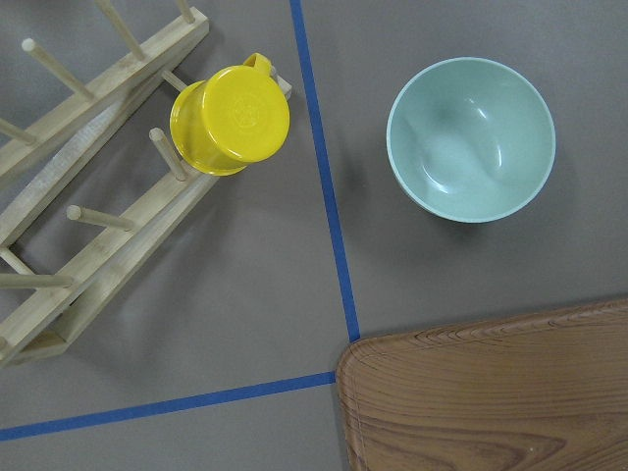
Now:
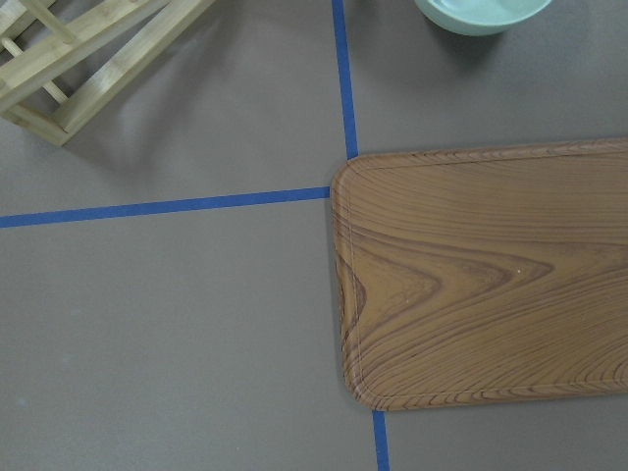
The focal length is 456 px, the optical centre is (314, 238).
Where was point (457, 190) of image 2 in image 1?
[463, 371]
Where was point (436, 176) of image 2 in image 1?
[440, 357]
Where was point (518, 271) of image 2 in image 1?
[531, 449]
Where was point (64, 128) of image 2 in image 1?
[65, 339]
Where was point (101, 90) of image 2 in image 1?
[101, 297]
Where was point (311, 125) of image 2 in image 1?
[311, 310]
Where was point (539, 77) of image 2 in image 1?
[532, 244]
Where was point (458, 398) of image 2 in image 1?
out of view
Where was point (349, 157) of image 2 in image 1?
[352, 340]
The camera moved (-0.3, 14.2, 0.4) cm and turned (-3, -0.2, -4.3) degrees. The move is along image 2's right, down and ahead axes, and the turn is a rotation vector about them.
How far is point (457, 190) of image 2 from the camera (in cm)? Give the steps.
Match in image 1: (463, 371)
Lens distortion: small
Corrected for the turn = (463, 371) rotated by (3, 0.2, 4.3) degrees = (453, 356)
Parallax in y = 356 - 190 = 166 px
Pixels from centre = 356 - 238 = 118 px
Depth = (focal length × move down - pixels from centre × move ahead) / parallax = (456 × 14.2 - 118 × 0.4) / 166 = (6475.2 - 47.2) / 166 = 6428 / 166 = 38.7 cm
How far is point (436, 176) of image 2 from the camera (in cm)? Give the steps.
Match in image 1: (440, 357)
Lens distortion: small
Corrected for the turn = (440, 357) rotated by (3, 0.2, 4.3) degrees = (432, 341)
Parallax in y = 341 - 176 = 165 px
Pixels from centre = 341 - 238 = 103 px
Depth = (focal length × move down - pixels from centre × move ahead) / parallax = (456 × 14.2 - 103 × 0.4) / 165 = (6475.2 - 41.2) / 165 = 6434 / 165 = 39.0 cm
